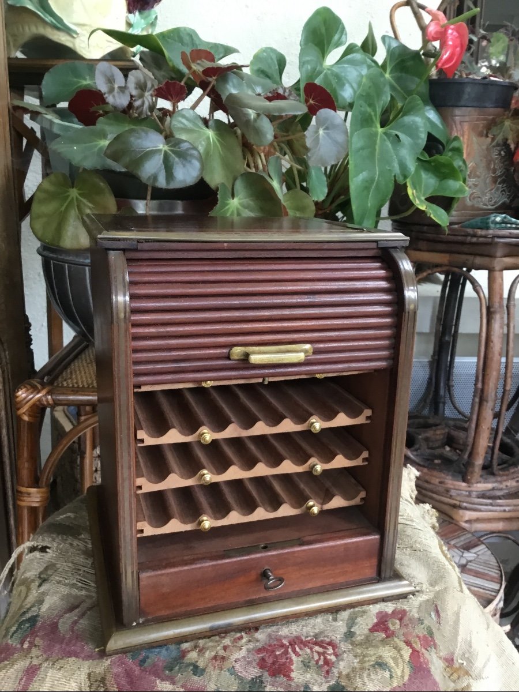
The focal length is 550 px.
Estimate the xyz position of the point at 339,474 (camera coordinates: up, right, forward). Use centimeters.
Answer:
(-18, 11, 78)

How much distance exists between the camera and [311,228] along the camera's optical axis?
0.67 metres

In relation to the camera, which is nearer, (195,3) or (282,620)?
(282,620)

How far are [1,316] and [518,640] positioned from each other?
1449 millimetres

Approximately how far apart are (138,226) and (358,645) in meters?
0.53

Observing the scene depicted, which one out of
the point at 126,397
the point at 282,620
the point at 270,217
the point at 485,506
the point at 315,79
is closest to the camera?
the point at 126,397

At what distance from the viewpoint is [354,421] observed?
26.5 inches

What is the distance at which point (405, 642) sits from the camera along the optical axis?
62cm

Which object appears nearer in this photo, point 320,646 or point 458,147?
point 320,646

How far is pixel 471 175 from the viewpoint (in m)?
1.17

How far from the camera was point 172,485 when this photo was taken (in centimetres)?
61

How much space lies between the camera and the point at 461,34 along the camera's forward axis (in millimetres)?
1000

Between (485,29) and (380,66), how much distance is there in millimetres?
671

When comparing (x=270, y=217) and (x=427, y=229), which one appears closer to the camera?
(x=270, y=217)

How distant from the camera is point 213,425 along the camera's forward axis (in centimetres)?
64

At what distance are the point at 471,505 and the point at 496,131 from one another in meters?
0.81

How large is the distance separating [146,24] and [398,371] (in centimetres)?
92

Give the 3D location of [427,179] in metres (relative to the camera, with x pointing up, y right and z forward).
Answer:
(0.32, 0.32, 1.05)

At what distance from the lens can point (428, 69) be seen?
1.04 m

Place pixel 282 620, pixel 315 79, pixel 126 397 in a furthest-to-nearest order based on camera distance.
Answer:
1. pixel 315 79
2. pixel 282 620
3. pixel 126 397

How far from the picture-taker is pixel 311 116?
104cm

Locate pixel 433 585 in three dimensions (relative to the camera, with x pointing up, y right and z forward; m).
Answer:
(-0.32, 0.23, 0.73)

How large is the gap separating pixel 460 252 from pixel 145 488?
85 centimetres
